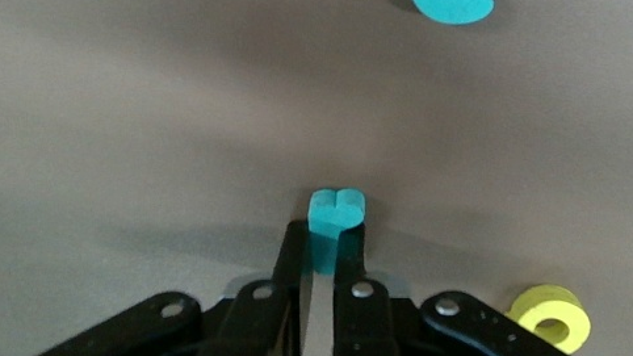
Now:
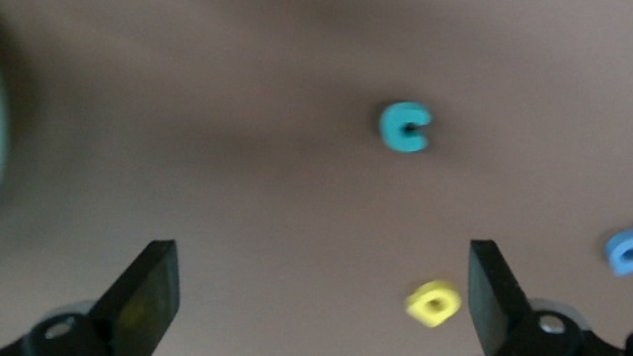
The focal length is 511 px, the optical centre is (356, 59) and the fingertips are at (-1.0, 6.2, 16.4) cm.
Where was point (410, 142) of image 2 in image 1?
[464, 4]
